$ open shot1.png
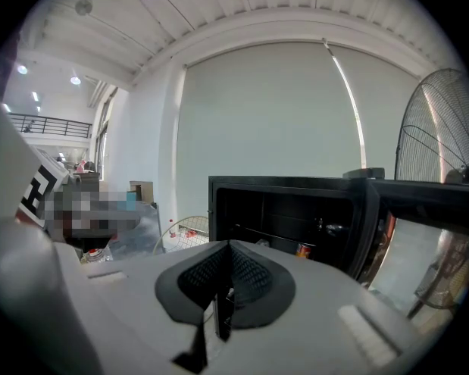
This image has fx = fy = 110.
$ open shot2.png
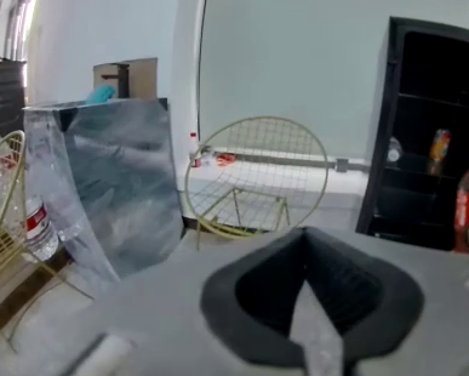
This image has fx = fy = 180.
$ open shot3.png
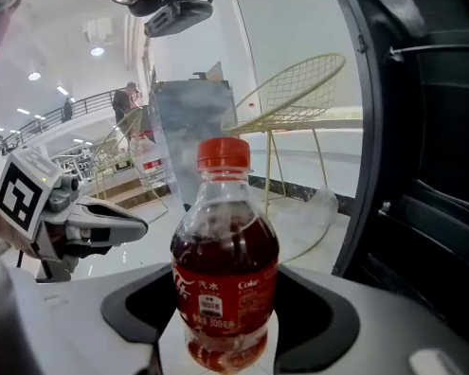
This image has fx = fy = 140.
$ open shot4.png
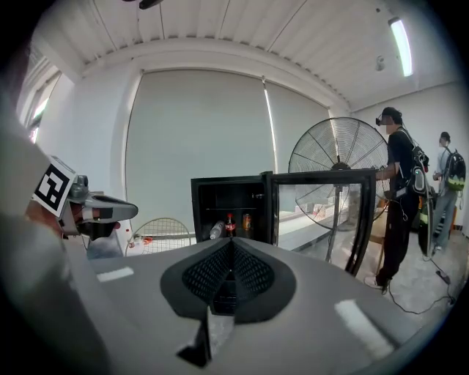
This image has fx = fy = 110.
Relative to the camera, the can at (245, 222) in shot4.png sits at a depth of 76.1 cm.
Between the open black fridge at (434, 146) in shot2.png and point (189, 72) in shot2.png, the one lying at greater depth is point (189, 72) in shot2.png.
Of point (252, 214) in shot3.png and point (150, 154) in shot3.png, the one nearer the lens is point (252, 214) in shot3.png.
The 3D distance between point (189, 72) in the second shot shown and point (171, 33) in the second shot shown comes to 24.0 cm.
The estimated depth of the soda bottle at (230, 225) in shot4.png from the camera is 62.5 cm.
